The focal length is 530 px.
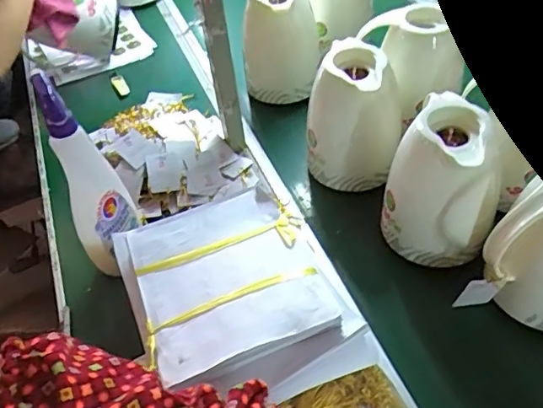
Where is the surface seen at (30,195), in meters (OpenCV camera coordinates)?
(-0.436, -0.016, 0.959)

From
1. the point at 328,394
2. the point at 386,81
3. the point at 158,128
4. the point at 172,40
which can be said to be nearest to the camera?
the point at 328,394

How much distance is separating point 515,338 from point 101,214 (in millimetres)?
586

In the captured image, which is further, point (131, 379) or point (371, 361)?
point (371, 361)

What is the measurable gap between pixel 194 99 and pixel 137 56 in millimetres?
151

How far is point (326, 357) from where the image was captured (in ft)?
1.741

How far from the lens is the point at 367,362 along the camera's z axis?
56.2cm

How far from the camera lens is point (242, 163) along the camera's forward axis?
0.837 metres

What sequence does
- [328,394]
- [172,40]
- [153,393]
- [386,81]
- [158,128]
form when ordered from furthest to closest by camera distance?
[172,40], [158,128], [386,81], [328,394], [153,393]

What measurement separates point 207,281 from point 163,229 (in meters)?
0.100

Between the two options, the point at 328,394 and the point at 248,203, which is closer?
the point at 328,394

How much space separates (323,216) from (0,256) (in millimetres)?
913

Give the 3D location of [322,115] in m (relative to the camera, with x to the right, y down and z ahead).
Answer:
(0.072, -0.125, 0.747)

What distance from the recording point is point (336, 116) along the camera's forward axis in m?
0.735

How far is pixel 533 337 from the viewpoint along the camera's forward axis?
0.738 meters

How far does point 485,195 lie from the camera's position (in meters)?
0.638

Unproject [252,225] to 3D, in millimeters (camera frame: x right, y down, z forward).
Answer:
(-23, 26, 639)

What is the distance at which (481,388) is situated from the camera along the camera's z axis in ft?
2.525

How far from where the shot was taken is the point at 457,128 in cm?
64.3

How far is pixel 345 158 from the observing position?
0.765m

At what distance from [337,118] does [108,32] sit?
402 mm

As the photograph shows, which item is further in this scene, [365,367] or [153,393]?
[365,367]

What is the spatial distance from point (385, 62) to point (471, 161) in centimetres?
20.2
